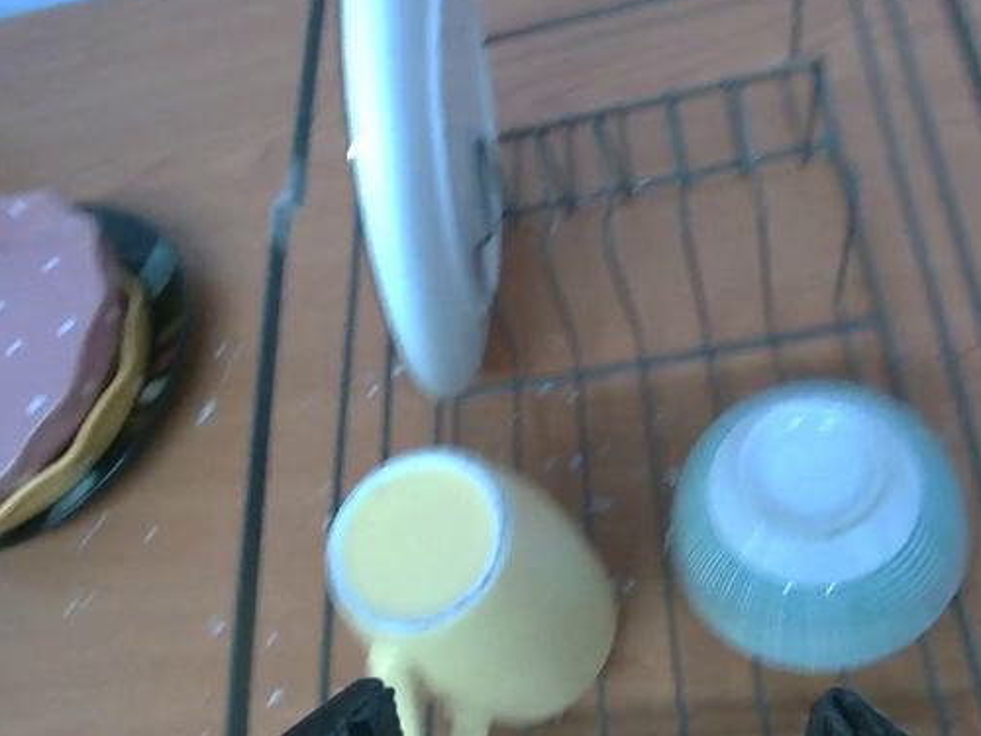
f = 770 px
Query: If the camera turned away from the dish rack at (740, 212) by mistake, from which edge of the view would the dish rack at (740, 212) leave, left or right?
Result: Right.
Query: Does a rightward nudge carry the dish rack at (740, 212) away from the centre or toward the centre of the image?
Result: Away from the centre.
